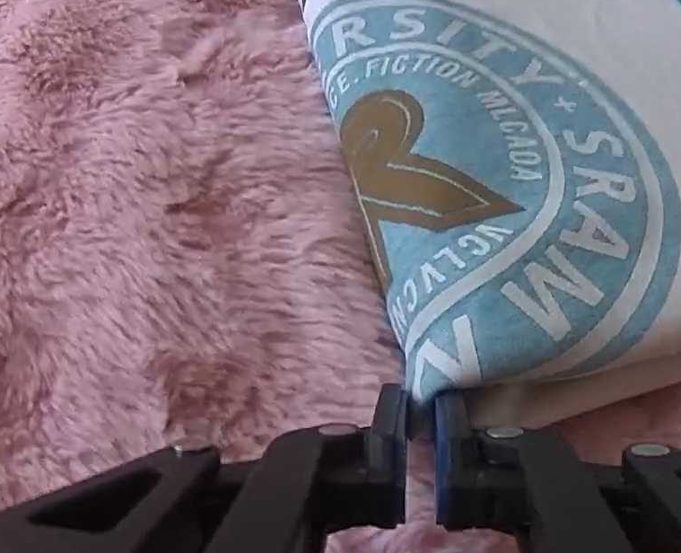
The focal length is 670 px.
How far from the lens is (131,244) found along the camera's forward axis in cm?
18.3

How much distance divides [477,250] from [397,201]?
0.097 ft

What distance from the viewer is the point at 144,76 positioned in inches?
9.29

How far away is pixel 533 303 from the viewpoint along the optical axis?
15.1cm

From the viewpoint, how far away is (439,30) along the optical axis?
0.742 ft

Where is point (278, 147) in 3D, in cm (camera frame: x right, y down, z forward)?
(-2.1, -4.2, 21.5)

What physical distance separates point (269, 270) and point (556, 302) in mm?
77

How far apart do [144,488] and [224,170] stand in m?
0.13

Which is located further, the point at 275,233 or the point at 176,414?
the point at 275,233

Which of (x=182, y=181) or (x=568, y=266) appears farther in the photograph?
(x=182, y=181)

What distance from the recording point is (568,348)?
146 mm

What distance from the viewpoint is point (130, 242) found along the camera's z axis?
0.601 feet

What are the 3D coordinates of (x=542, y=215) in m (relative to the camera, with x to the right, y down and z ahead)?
(0.054, -0.016, 0.171)

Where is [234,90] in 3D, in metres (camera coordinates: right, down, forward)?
(-0.039, -0.067, 0.233)

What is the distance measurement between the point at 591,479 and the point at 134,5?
0.27 meters

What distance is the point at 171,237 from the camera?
0.18 meters

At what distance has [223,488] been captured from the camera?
91mm

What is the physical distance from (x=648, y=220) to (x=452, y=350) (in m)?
0.08

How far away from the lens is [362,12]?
236 mm

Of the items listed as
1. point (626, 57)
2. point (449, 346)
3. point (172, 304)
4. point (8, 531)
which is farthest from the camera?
point (626, 57)

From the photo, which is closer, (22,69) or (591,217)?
(591,217)

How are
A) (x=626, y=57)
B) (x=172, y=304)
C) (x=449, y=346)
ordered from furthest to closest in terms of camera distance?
(x=626, y=57)
(x=172, y=304)
(x=449, y=346)

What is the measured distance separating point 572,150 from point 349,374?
0.10 m
